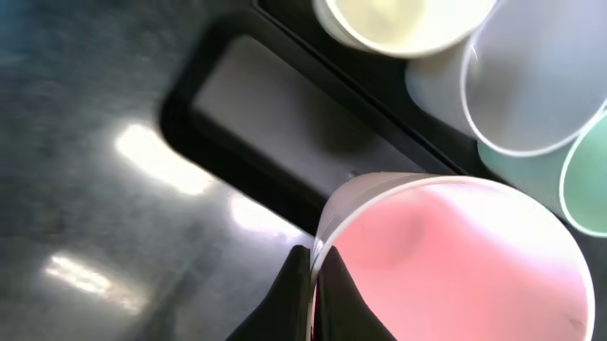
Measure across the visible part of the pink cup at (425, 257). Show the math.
Physical size ≈ 6.9 cm
Edges: (314, 257), (582, 257)
Size in the image = 582 − 314 = 268 px
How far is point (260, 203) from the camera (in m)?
0.228
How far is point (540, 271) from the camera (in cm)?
8.9
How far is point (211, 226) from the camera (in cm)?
23.0
